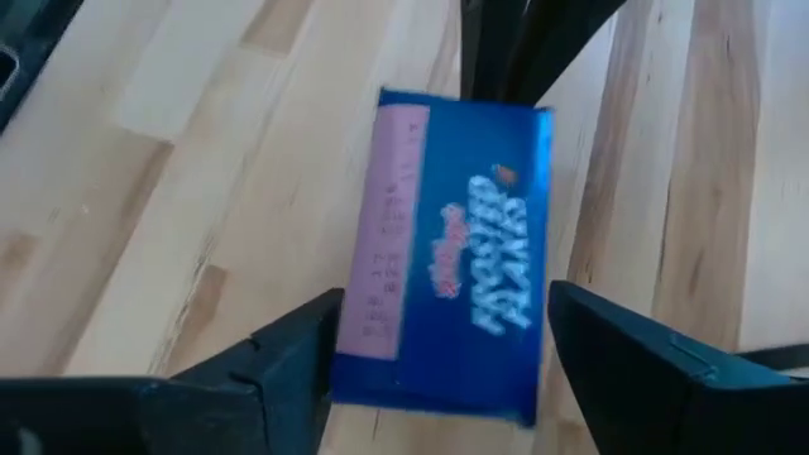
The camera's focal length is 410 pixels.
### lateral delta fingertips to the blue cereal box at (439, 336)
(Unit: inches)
left by 0.2

